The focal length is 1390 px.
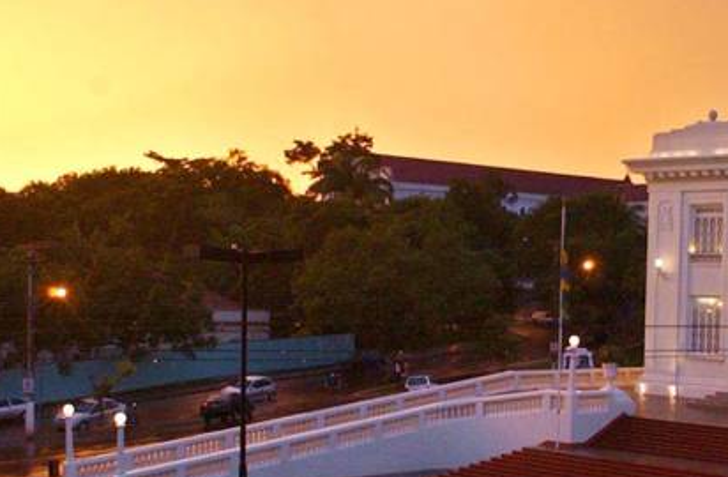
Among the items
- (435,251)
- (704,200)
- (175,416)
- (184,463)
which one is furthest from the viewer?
(435,251)

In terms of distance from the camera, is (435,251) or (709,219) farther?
(435,251)

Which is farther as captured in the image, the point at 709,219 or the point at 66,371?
the point at 66,371

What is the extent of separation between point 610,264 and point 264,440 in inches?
1463

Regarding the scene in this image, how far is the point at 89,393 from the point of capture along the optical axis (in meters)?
66.3

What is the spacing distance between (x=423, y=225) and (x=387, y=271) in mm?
9792

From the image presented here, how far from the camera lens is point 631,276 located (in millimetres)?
73358

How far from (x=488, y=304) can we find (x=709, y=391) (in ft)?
88.0

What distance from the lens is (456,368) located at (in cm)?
7394

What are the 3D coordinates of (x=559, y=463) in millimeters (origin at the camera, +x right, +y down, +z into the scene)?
(5404, 6251, 37954)

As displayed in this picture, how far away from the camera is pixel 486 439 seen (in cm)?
4132

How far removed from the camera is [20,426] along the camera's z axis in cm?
5725

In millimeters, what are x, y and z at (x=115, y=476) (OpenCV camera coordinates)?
(-6498, 6270, 37081)

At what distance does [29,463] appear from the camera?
44708 mm

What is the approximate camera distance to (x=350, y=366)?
7570 cm

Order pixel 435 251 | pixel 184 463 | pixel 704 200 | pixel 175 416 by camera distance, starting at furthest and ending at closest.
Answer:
pixel 435 251 > pixel 175 416 > pixel 704 200 > pixel 184 463

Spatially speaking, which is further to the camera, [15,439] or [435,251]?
[435,251]

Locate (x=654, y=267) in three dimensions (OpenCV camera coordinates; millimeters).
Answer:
(10688, 1059, 50345)

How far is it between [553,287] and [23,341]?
3005 centimetres

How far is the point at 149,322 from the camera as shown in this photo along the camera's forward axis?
6400 cm

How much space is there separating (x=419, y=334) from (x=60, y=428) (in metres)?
19.8

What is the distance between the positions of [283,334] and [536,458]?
1686 inches

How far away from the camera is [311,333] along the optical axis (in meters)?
74.2
